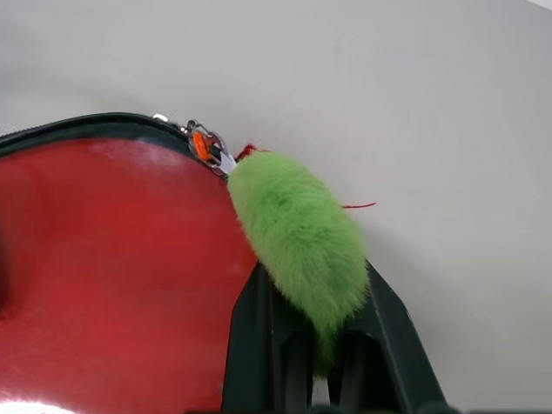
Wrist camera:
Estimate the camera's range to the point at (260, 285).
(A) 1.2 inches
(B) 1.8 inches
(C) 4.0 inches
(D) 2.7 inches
D

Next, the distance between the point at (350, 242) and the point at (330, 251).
0.2 inches

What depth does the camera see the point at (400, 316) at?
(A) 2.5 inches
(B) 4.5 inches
A

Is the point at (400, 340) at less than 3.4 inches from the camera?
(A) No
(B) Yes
B

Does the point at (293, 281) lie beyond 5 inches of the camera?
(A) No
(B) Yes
A

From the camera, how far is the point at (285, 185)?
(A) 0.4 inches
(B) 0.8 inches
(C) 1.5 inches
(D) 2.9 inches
D

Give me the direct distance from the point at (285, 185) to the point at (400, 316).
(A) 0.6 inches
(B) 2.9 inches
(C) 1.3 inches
C

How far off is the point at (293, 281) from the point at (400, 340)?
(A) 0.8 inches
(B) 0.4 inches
A

